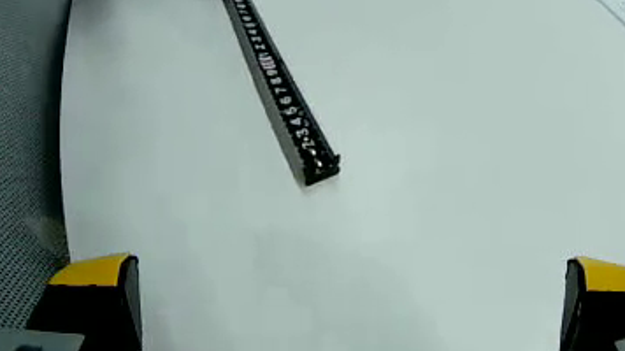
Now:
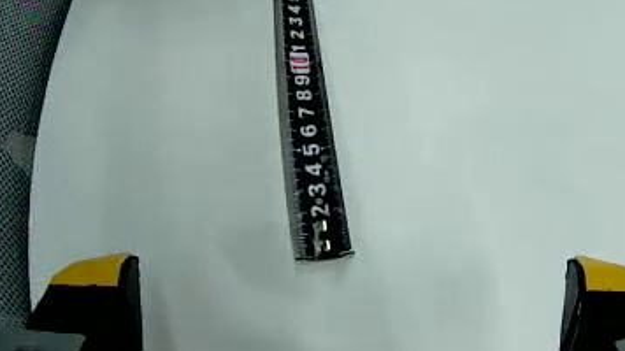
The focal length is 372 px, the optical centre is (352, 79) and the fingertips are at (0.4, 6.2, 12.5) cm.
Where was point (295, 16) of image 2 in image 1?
[254, 39]
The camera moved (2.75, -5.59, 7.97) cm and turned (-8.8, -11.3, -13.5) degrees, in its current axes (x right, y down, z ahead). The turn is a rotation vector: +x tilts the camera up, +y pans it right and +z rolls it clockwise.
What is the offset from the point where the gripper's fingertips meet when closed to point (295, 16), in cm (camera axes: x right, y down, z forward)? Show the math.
In image 1: (254, 39)
Lens distortion: small
Corrected for the turn = (254, 39) rotated by (8.8, 11.3, 13.5) degrees = (346, -31)
Shift in x = 346 - 295 = 51 px
Pixels from centre = 346 - 352 = -6 px
Depth = (focal length · move right - pixels from centre · move ahead) / shift = (372 · 2.75 - (-6) · 7.97) / 51 = (1023 - (-47.82)) / 51 = 1070.82 / 51 = 21.0 cm
Right of the camera = (x - centre x) · depth / focal length = (295 - 352) · 21.0 / 372 = -3.2 cm
Down from the camera = (y - centre y) · depth / focal length = (16 - 79) · 21.0 / 372 = -3.6 cm
Offset = (right, down, depth) - fingertips = (-3.2, -3.6, 21.0) - (0.4, 6.2, 12.5) = (-3.6, -9.8, 8.5) cm
Between the fingers? no
